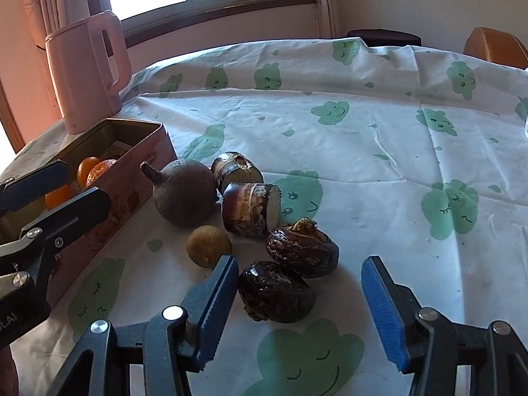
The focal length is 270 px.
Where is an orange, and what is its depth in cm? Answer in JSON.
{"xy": [87, 164], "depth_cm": 21.3}
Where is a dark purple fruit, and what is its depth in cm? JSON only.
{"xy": [299, 246], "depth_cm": 12.3}
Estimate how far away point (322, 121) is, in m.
0.282
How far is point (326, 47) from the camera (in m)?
0.358
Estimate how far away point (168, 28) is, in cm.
104.1
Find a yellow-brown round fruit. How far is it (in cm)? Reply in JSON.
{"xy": [207, 242], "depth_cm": 14.2}
